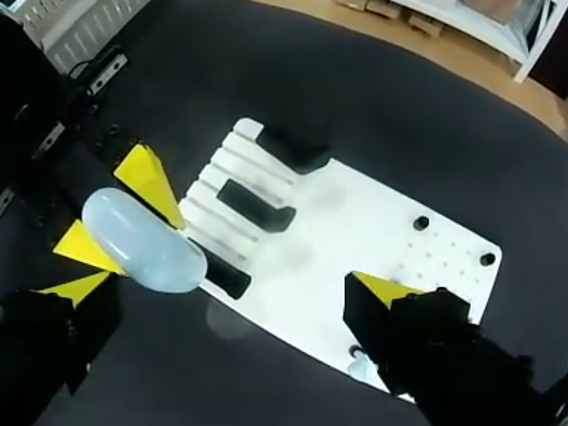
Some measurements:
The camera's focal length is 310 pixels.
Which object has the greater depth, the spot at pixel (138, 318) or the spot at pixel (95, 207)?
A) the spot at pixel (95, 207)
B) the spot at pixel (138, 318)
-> B
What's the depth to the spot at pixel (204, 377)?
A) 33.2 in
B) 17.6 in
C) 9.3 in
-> C
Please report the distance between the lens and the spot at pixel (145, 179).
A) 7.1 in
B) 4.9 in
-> B
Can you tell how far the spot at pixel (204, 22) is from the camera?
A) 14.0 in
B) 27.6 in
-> A
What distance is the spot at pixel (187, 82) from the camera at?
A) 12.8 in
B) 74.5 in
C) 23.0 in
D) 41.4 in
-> A
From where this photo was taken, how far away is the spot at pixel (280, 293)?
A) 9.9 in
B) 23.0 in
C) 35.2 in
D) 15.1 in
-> A
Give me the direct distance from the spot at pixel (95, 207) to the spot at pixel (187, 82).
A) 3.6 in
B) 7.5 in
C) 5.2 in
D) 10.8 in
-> D
